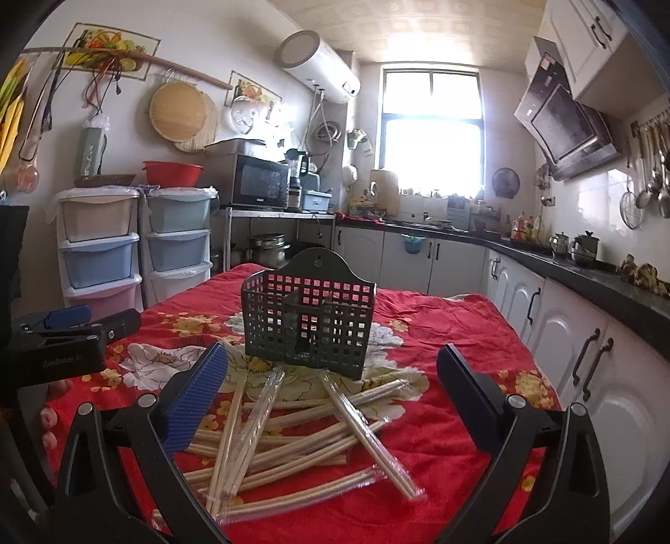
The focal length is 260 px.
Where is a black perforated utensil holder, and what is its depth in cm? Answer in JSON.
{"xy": [308, 312], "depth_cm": 32.4}
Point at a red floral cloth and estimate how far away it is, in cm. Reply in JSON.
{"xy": [431, 440], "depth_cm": 21.5}
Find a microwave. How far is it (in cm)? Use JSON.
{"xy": [245, 180], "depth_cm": 116.8}
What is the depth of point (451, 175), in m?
2.242
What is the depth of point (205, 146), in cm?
120.2
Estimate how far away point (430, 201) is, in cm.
231.5
